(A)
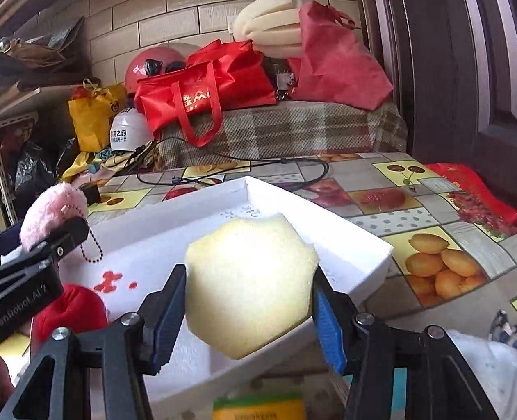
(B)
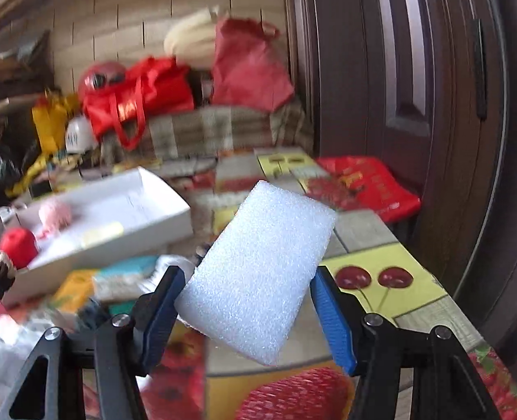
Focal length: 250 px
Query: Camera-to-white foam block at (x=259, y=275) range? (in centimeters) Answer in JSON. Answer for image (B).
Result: {"result_cm": 10.7}
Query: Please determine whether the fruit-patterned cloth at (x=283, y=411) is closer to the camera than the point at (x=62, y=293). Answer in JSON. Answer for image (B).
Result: {"result": true}
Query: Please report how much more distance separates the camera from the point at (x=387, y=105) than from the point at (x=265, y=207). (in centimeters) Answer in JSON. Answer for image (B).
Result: {"result_cm": 51.4}
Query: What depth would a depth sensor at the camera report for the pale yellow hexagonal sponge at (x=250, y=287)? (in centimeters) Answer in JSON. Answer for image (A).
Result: {"result_cm": 11.0}
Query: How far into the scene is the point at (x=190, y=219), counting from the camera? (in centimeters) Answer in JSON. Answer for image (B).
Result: {"result_cm": 32.7}
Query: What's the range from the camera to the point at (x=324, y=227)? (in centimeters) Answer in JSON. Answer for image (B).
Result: {"result_cm": 12.6}
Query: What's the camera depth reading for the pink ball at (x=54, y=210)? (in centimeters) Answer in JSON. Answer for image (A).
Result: {"result_cm": 12.8}
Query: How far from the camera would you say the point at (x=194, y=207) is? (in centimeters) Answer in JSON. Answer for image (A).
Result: {"result_cm": 35.4}
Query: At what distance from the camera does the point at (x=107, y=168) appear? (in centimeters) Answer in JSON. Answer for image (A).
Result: {"result_cm": 76.7}
